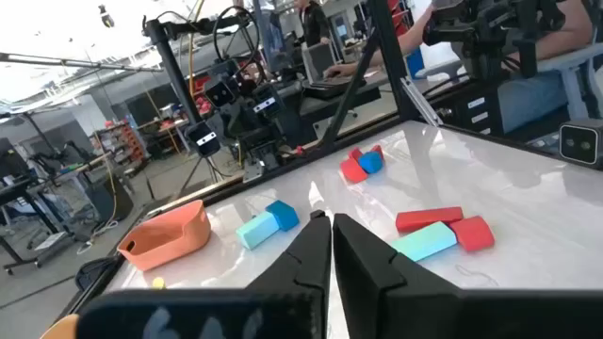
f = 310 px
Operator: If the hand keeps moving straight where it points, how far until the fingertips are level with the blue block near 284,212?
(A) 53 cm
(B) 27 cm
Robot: B
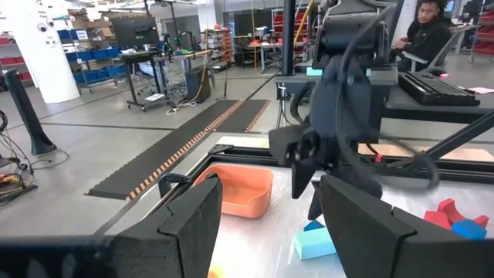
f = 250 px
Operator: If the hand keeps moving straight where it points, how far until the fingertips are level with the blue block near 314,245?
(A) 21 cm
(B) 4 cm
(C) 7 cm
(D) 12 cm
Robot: A
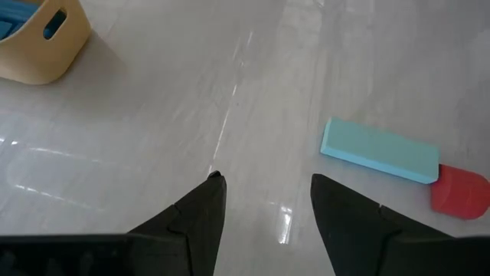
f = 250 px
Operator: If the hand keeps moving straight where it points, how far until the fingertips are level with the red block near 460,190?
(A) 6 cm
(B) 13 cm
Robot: A
